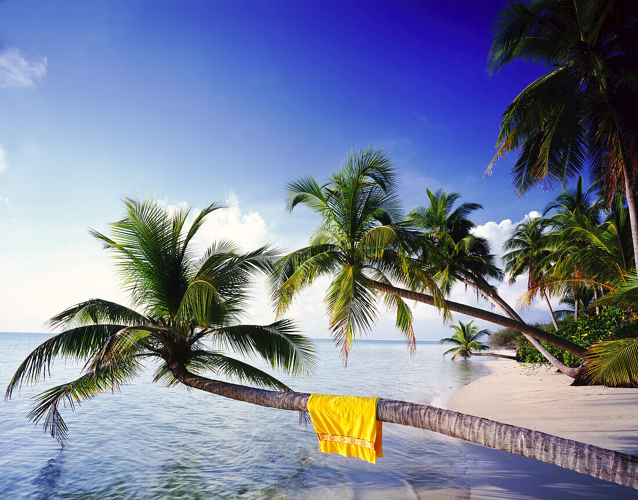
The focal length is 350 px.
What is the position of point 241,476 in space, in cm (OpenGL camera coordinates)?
(-163, -478, -732)

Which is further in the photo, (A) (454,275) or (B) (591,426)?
(A) (454,275)

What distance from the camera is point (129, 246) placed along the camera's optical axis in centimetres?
673

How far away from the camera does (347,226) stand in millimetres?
7777

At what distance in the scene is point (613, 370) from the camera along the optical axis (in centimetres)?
566

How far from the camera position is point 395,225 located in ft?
24.6

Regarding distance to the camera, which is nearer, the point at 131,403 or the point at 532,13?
the point at 532,13

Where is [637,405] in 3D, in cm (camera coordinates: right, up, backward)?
(862, -422, -940)

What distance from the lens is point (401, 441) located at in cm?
918

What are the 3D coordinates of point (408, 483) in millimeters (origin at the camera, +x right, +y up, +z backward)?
(1635, -4293, -6379)

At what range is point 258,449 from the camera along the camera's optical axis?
9.01m

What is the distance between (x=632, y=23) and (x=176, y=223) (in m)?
10.8

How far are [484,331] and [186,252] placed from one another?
102 feet

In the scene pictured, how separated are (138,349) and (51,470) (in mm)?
5312

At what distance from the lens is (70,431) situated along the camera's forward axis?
1081cm

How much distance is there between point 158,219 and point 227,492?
5411 mm

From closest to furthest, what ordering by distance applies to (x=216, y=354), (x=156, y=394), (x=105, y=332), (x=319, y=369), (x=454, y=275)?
1. (x=105, y=332)
2. (x=216, y=354)
3. (x=454, y=275)
4. (x=156, y=394)
5. (x=319, y=369)

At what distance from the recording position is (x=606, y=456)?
254 centimetres

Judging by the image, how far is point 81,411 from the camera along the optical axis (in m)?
13.5

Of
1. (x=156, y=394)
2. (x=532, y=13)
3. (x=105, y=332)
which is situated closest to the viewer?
(x=105, y=332)

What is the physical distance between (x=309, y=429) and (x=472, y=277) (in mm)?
8061

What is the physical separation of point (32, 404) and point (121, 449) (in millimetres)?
7595

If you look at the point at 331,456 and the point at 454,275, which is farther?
the point at 454,275
